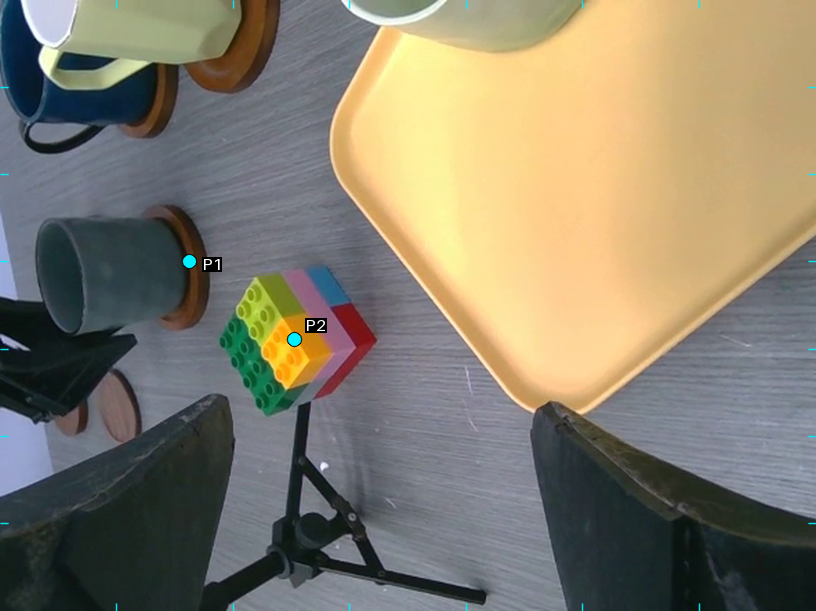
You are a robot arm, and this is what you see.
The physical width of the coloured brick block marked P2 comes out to 8 cm.
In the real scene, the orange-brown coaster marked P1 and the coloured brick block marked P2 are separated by 19 cm, point to point.
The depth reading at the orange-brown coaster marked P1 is 49 cm.
